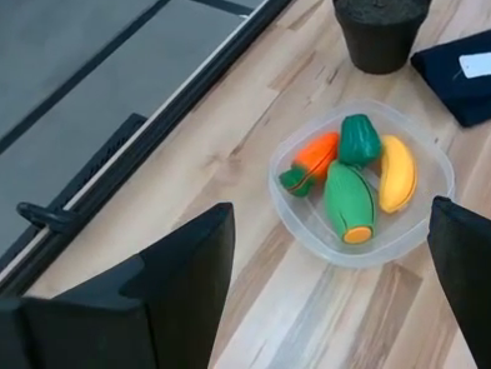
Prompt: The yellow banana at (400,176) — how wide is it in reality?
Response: The yellow banana at (400,176): about 37 mm.

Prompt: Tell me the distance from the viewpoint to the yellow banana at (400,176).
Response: 422 mm or so.

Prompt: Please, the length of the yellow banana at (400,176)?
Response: 78 mm end to end.

